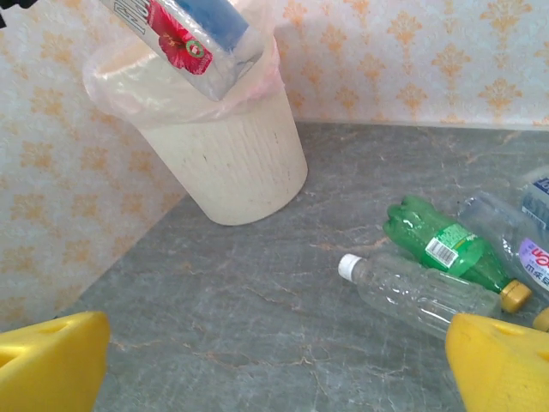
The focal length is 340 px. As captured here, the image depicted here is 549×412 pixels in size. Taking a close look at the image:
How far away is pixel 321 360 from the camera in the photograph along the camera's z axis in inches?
14.29

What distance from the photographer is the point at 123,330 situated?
0.501 meters

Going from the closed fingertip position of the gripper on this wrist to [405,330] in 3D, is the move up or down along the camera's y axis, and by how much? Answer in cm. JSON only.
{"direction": "down", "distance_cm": 10.0}

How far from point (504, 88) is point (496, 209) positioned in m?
0.278

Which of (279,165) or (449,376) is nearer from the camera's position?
(449,376)

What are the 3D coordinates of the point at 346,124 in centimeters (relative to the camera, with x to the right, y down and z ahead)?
(14.7, -16.8, 71.3)

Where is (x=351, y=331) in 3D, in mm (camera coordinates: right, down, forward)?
(82, 144, 375)

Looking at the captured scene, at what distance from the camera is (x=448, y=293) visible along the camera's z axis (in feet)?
0.995

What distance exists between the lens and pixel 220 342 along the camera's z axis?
426mm

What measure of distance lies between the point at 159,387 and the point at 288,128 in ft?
1.330

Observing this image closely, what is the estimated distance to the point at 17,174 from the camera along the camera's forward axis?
568 mm

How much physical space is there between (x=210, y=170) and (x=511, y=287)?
0.394 metres

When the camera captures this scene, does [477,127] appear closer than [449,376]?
No

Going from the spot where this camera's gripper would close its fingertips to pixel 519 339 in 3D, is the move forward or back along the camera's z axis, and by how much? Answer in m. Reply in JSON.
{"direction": "back", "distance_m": 0.019}

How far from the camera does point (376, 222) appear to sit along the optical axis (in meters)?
0.480

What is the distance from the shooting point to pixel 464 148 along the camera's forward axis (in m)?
0.526

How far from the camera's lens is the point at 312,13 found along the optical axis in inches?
25.18

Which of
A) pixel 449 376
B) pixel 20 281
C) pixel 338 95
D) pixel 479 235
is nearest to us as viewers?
pixel 449 376

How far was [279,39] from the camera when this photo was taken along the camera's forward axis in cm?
72.5

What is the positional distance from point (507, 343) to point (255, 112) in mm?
433

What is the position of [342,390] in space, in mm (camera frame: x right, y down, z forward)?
(65, 188, 334)

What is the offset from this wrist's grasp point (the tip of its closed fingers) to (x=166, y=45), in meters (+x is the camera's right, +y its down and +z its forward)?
(-0.078, -0.145, 0.139)

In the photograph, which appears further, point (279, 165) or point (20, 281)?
point (20, 281)

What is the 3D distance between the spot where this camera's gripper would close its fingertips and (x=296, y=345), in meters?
0.321

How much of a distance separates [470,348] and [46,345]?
0.323 feet

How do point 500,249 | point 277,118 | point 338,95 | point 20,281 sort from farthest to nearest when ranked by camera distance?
point 338,95
point 20,281
point 277,118
point 500,249

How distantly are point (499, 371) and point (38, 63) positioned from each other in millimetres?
721
